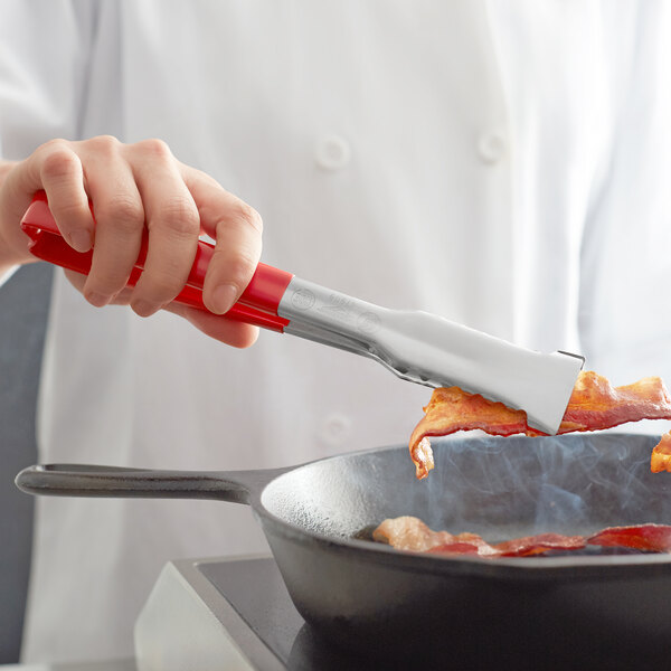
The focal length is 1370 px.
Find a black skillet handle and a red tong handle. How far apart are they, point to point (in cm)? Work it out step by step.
Black skillet handle: pixel (143, 482), depth ≈ 57.0 cm
Red tong handle: pixel (191, 294), depth ≈ 61.5 cm
Difference across the image ≈ 8.1 cm
Depth difference = 61.5 - 57.0 = 4.5 cm
Straight-line distance = √(difference across the image² + depth difference²) = √(8.1² + 4.5²) = 9.3 cm
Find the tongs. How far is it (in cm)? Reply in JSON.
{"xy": [361, 330], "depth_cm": 55.7}
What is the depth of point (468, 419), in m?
0.560
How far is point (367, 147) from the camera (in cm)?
80.3
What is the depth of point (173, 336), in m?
0.804
